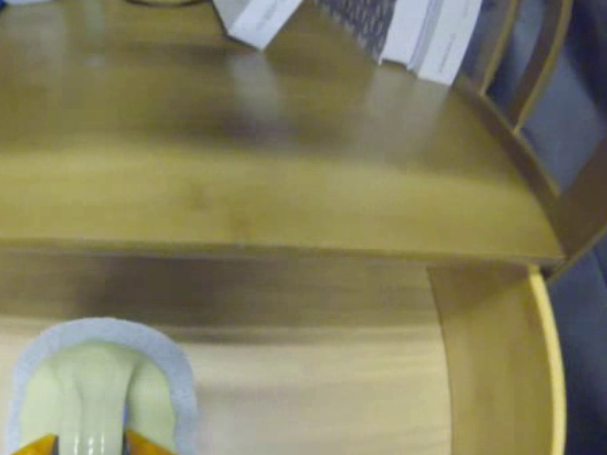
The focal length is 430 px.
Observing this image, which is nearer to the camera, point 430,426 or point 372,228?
point 372,228

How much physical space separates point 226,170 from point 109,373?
0.375 ft

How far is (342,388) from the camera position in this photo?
257 millimetres

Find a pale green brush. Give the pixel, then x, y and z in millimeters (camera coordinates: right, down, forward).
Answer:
(93,407), at (-61, 66, 113)

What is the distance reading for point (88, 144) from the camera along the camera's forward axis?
0.603ft

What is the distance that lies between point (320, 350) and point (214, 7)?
1.066 feet

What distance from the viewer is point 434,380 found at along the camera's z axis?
0.927 ft

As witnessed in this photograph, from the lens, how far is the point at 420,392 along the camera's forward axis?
10.78 inches

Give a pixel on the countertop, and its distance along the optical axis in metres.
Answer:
(139,139), 0.194 metres

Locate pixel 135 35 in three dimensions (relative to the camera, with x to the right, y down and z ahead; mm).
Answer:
(-104, -164, 272)

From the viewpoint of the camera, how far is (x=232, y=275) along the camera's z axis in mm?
279

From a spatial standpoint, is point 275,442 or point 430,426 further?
point 430,426

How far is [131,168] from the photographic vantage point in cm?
18.0

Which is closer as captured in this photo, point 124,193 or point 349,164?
point 124,193

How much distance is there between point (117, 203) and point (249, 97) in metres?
0.12

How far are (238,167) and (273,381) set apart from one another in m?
0.14

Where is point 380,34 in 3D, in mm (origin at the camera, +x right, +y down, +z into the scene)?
(79, -166, 304)

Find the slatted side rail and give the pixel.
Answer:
(552, 47)

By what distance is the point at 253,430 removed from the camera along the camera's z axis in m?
0.22

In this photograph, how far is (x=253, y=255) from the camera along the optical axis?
0.18 m
